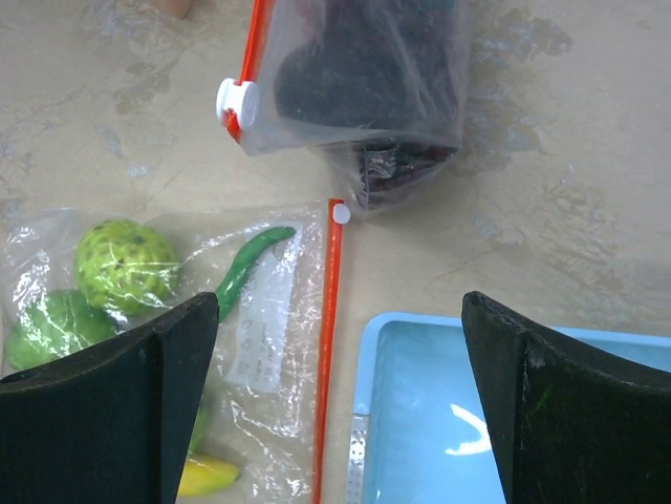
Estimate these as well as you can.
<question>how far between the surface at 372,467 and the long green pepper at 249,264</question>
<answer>Somewhere around 19.3 cm.</answer>
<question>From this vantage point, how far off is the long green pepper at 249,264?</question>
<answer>34.7 cm.</answer>
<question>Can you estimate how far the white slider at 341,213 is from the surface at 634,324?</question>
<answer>Straight line: 24.2 cm.</answer>
